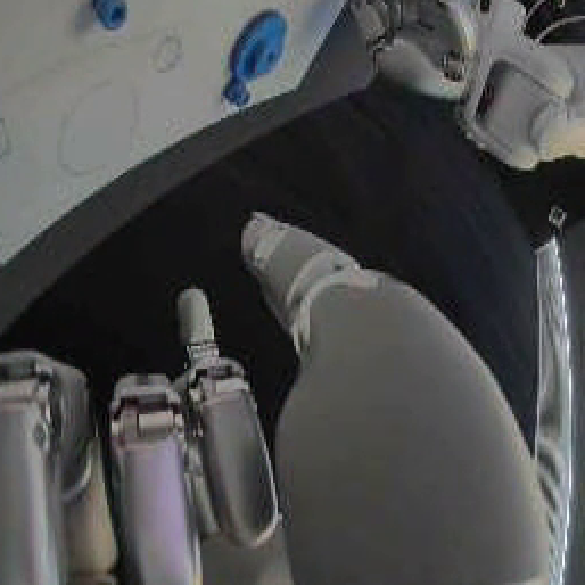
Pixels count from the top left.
Would you say pixel (105, 121) is behind pixel (153, 135), depth-wise, from the camera's view? Return a boolean.
False
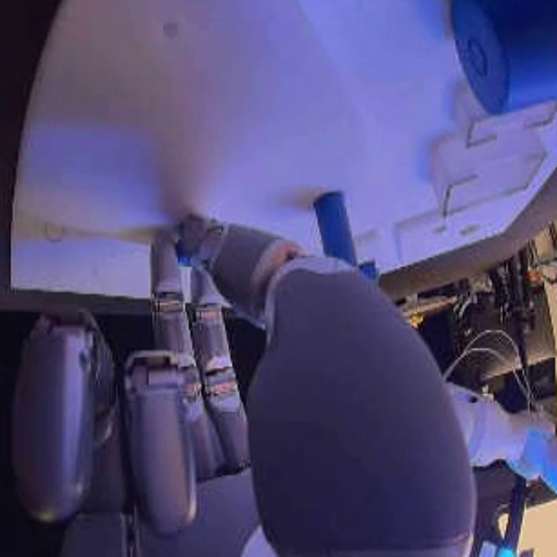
Would you say pixel (405, 218) is behind the small blue peg at pixel (336, 229), depth-wise, from the camera's view? Return a boolean.
True
